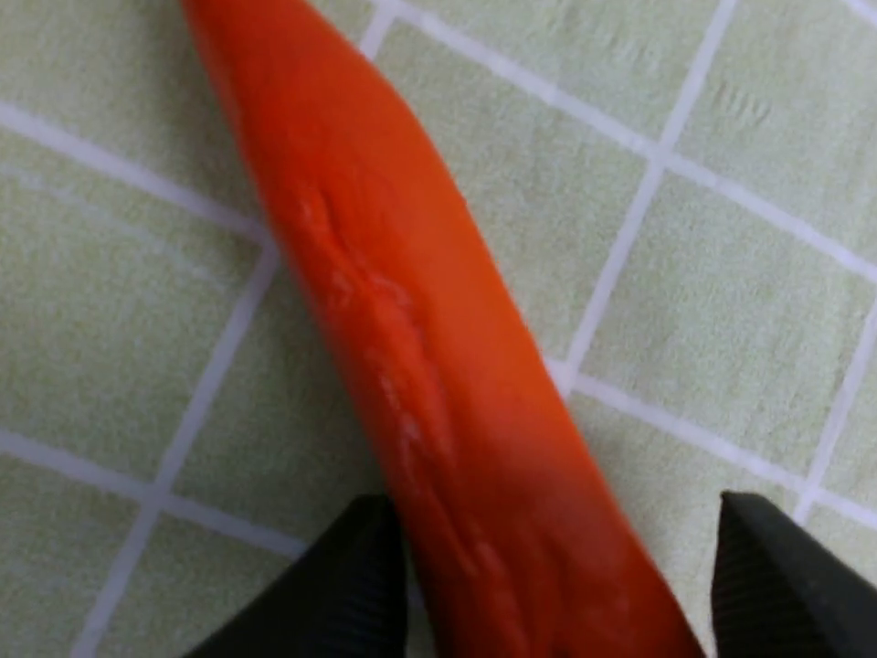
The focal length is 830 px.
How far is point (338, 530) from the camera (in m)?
0.103
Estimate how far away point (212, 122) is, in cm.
11.5
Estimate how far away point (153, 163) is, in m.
0.112
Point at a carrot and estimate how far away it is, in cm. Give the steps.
Position in the image: (545, 586)
Opposite edges: (343, 379), (508, 292)
Size in the image = √((508 - 343)² + (379 - 292)²) = 187 px
Physical size ≈ 2.4 cm
Depth = focal length × physical size / size in the image = 830 × 2.4 / 187 = 10.7 cm
